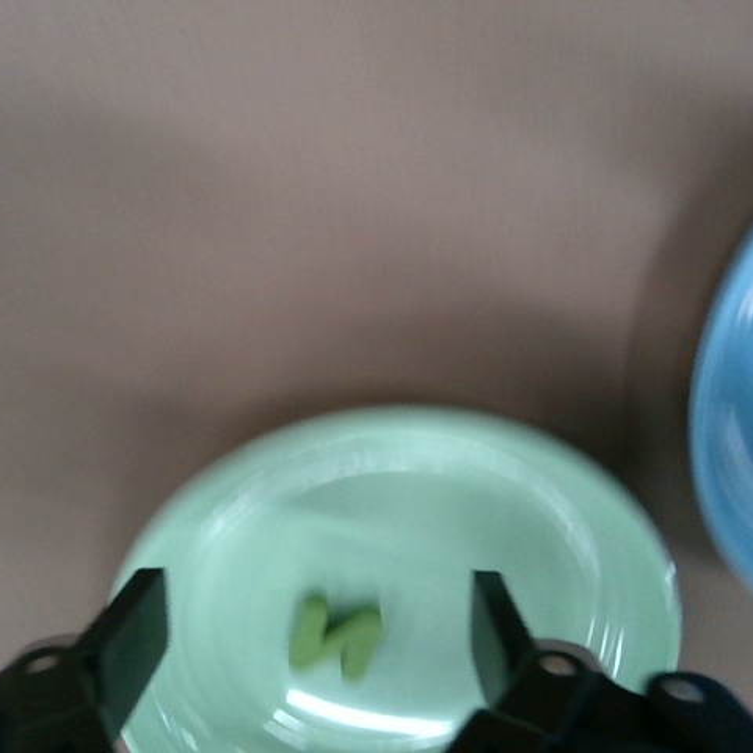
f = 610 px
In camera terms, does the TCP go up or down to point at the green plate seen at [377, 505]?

up

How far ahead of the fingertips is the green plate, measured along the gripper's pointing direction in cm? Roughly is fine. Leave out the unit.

5

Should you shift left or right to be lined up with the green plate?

right

